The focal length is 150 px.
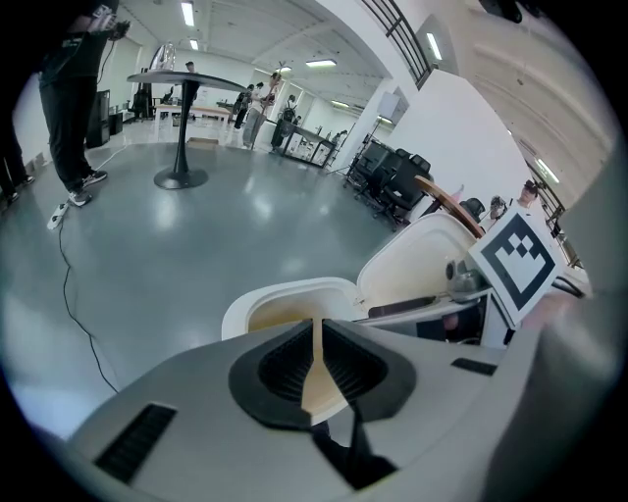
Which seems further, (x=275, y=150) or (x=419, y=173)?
(x=275, y=150)

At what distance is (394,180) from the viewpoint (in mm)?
2043

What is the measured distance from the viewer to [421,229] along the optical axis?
219mm

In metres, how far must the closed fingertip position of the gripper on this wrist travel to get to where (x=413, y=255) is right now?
0.21

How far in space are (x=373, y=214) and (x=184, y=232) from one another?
220.0 cm

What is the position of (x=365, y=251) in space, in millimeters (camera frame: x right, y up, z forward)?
(444, -6, 1268)

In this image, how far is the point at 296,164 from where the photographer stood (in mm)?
2152

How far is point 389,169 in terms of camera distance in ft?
5.84

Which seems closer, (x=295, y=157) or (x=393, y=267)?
(x=393, y=267)

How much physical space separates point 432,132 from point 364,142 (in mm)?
1389

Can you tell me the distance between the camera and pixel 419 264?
0.22 meters

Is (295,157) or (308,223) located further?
(295,157)

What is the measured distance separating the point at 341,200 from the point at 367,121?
194.4cm

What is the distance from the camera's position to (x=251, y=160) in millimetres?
1541

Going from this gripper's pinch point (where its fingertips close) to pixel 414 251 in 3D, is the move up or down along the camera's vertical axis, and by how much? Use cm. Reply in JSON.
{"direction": "up", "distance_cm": 5.2}

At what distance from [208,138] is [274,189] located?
1.53 meters

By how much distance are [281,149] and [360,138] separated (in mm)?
1544

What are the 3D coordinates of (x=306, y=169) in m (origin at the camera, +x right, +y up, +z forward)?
(-0.135, 1.306, 2.184)

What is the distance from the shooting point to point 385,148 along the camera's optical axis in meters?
2.15

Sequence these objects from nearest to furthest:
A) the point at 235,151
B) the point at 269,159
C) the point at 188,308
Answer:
the point at 188,308 → the point at 235,151 → the point at 269,159

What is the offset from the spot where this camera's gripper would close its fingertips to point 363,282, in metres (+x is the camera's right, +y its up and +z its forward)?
(0.094, -0.014, 0.190)

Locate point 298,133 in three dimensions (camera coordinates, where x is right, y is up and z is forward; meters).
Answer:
(-0.264, 1.897, 2.025)

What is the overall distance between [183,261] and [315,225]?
0.90 metres

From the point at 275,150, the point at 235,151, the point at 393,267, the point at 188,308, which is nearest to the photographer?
the point at 393,267

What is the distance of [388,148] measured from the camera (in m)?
2.12

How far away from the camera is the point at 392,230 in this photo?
203.4 centimetres

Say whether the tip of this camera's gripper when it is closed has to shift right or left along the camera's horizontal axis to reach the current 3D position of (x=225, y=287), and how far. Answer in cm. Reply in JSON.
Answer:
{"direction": "left", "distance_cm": 38.3}
